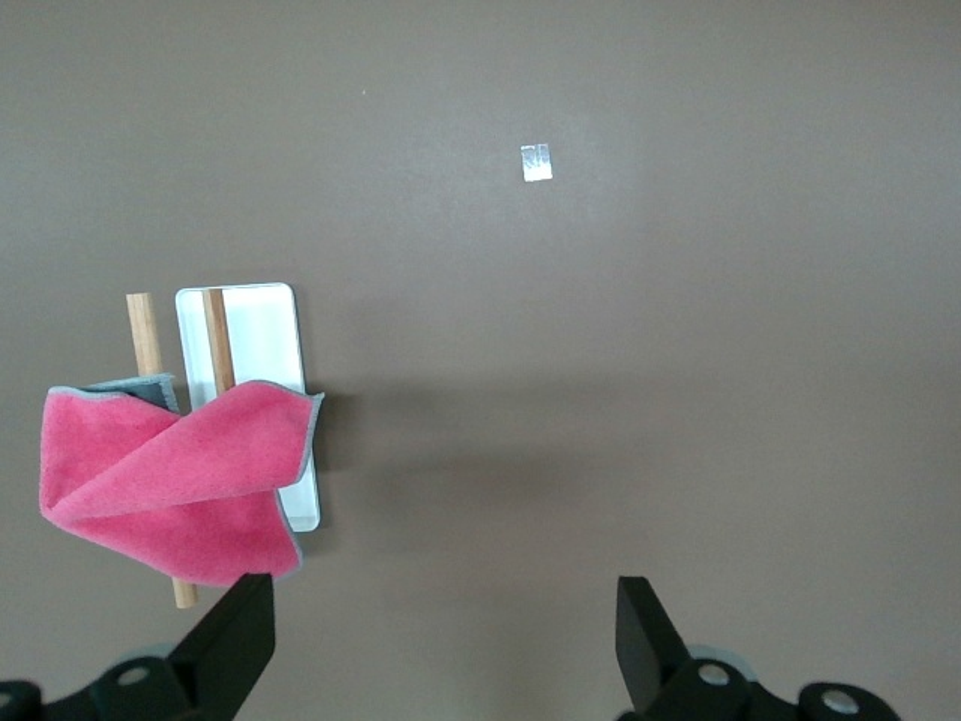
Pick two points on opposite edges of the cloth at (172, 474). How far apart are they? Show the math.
Physical size ≈ 15.9 cm
Opposite edges: (41, 458), (277, 488)
Size in pixels = √((277 - 41)² + (488 - 458)²) = 238 px
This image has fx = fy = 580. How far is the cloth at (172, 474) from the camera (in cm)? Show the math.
Depth = focal length · physical size / size in pixels = 580 · 15.9 / 238 = 38.7 cm
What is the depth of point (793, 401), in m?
0.559
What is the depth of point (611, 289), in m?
0.539
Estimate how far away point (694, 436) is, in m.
0.563
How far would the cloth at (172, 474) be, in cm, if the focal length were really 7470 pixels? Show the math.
Depth = focal length · physical size / size in pixels = 7470 · 15.9 / 238 = 499.0 cm
